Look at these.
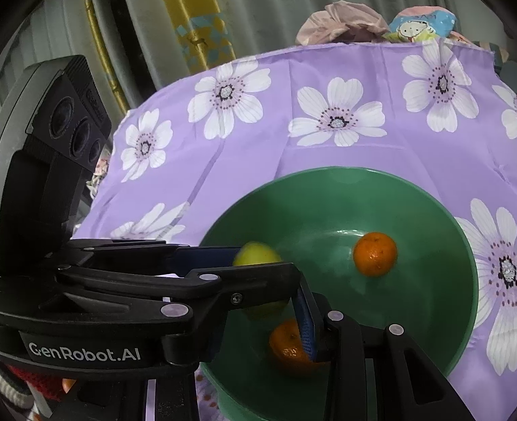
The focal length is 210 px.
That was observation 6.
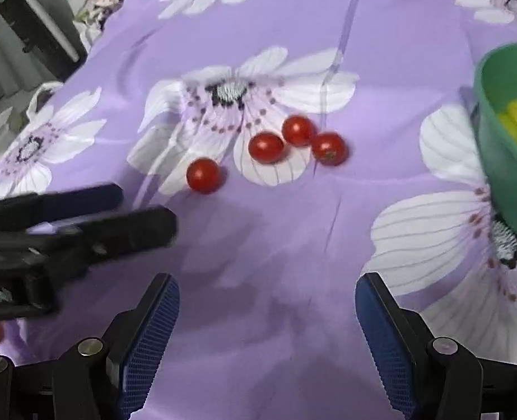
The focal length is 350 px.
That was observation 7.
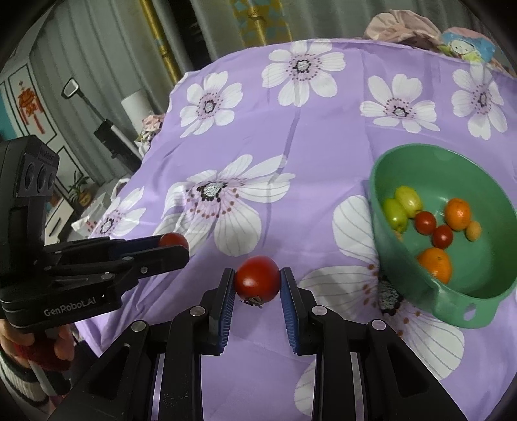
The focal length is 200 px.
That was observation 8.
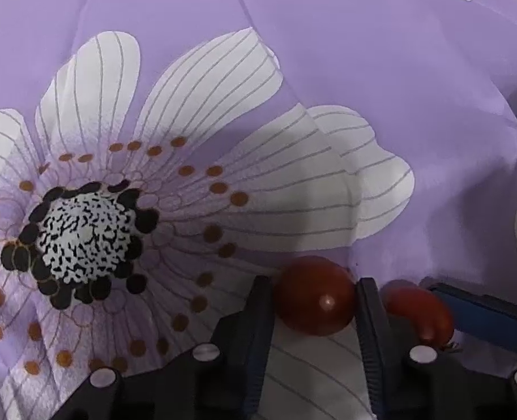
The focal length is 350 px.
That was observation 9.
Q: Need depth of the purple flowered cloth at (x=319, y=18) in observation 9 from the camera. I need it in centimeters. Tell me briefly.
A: Depth: 20.6 centimetres.
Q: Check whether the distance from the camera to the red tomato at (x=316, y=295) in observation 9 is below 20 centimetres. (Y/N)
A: Y
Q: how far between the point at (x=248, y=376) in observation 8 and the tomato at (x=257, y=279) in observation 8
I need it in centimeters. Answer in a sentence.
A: I get 11.5 centimetres.
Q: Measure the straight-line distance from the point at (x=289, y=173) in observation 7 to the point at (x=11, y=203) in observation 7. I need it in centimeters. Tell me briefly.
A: ~20.7 centimetres
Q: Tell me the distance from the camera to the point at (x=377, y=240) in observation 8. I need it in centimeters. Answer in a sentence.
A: The point at (x=377, y=240) in observation 8 sits about 16.7 centimetres away.
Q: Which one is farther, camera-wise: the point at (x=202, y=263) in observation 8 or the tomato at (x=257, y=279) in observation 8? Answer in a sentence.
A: The point at (x=202, y=263) in observation 8 is further.
